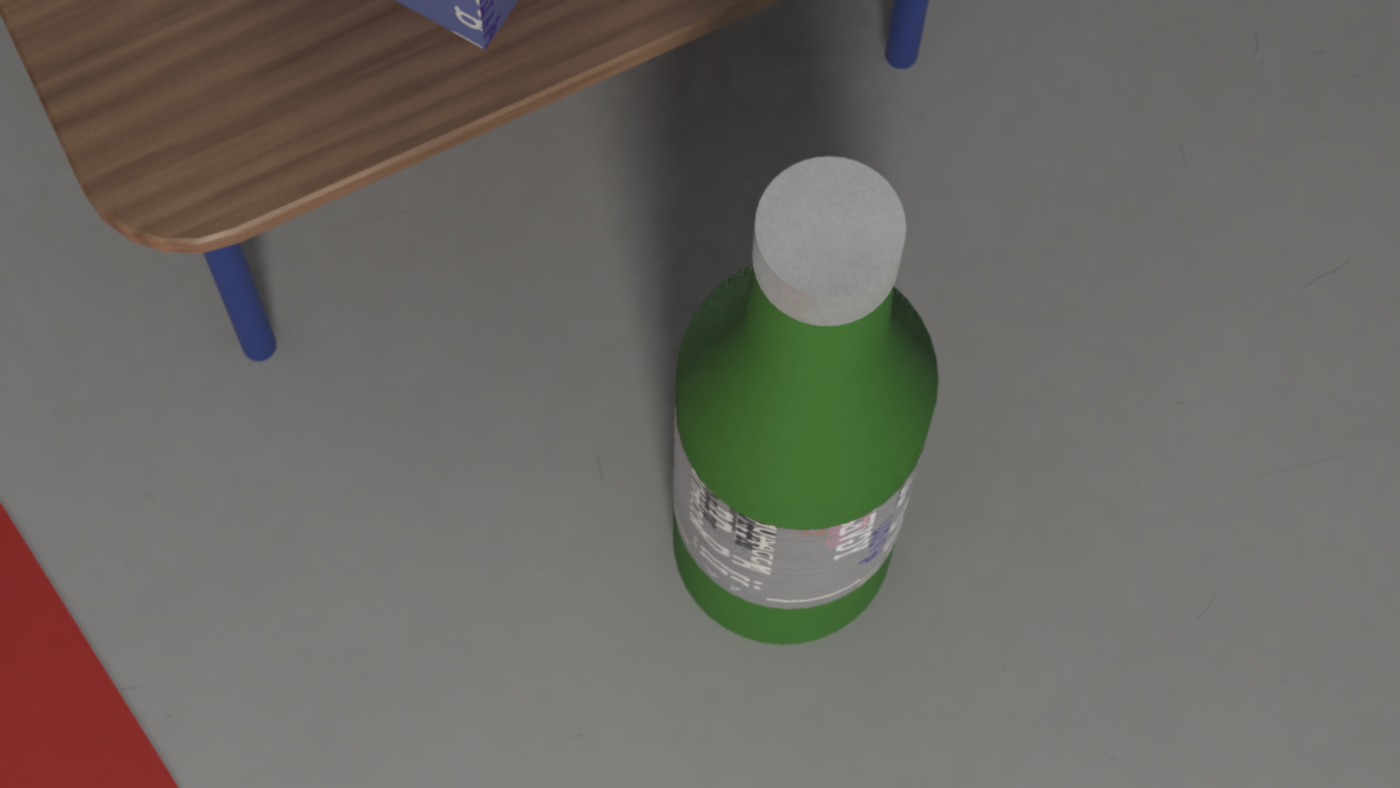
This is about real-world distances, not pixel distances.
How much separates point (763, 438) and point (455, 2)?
0.132m

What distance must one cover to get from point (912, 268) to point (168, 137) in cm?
22.7

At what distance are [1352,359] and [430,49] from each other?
28.1 cm

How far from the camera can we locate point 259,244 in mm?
825

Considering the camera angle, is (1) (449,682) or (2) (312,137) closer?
(2) (312,137)

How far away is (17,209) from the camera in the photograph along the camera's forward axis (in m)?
0.828

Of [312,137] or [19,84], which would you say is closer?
[312,137]

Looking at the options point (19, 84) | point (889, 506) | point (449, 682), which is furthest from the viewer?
point (19, 84)

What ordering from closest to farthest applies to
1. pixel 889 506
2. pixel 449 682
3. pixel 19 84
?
1. pixel 889 506
2. pixel 449 682
3. pixel 19 84

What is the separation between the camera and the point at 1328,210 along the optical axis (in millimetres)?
833

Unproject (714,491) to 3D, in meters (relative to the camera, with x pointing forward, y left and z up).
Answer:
(0.682, -0.003, -0.023)

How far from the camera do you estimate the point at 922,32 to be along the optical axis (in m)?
0.830

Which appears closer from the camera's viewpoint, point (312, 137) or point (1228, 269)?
point (312, 137)

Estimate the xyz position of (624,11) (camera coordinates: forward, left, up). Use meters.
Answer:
(0.712, 0.018, 0.093)

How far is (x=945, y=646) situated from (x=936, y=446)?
0.057 metres

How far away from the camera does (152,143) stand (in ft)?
2.293

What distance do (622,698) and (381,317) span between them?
12.8 centimetres

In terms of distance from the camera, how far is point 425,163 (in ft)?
2.736

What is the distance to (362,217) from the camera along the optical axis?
0.828m

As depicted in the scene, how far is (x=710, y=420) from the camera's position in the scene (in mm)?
656

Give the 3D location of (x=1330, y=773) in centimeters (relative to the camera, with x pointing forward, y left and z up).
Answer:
(78.2, -16.8, -10.1)

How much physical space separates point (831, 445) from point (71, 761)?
0.827 feet

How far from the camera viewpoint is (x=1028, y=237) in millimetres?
829
